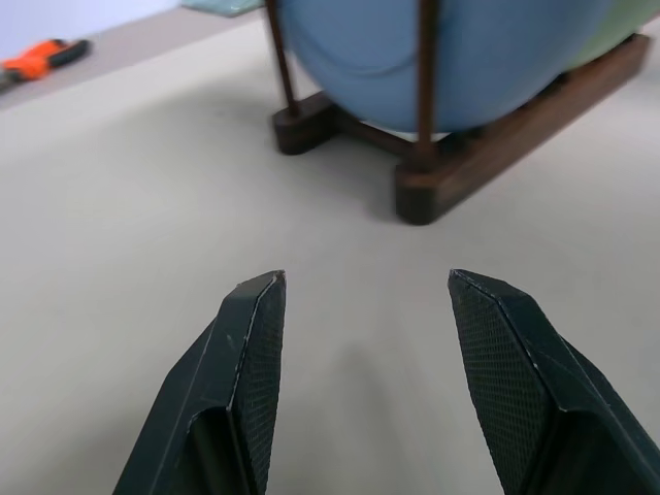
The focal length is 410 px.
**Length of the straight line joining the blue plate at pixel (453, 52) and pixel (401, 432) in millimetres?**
123 mm

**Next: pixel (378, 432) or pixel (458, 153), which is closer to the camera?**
Pixel (378, 432)

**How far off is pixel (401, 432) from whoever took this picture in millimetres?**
103 mm

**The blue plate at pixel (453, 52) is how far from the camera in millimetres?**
139 mm

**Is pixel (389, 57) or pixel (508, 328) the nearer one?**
Pixel (508, 328)

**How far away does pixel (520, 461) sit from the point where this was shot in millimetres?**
67 mm

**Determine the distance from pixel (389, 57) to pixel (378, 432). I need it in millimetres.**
134 mm

